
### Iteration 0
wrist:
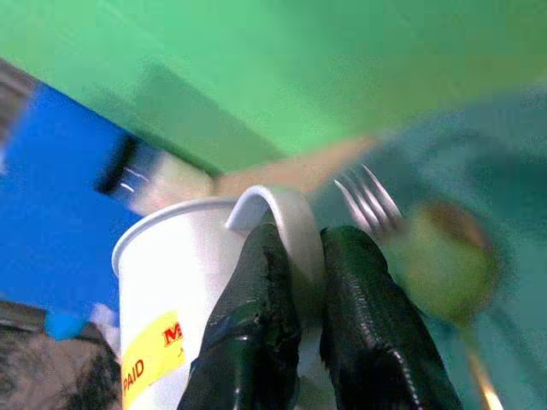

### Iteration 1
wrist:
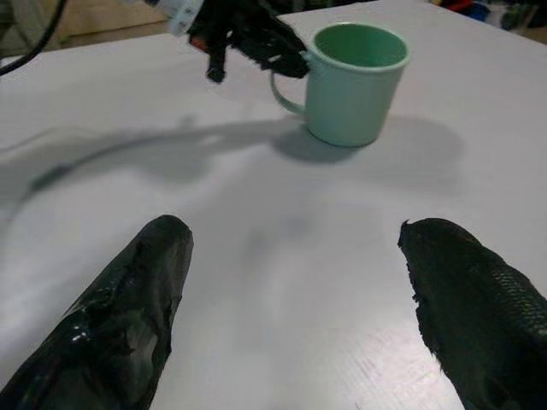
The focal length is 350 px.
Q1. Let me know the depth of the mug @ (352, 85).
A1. 279 mm

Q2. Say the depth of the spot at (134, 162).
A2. 312 mm

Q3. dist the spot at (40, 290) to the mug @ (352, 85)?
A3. 272 mm

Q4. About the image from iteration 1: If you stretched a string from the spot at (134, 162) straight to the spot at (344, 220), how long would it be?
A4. 193 mm

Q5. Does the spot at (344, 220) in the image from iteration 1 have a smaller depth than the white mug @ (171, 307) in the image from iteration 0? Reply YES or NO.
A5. NO

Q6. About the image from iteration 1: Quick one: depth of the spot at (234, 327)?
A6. 210 mm

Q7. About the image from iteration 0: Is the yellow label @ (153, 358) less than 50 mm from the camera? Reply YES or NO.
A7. NO

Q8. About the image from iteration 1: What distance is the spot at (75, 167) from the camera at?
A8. 308 mm

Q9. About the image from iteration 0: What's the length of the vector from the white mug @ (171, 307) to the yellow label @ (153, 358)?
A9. 17 mm

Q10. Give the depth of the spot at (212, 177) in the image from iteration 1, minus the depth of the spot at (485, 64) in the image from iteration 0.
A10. 107 mm

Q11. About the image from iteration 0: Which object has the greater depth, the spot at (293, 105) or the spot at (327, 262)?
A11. The spot at (293, 105)

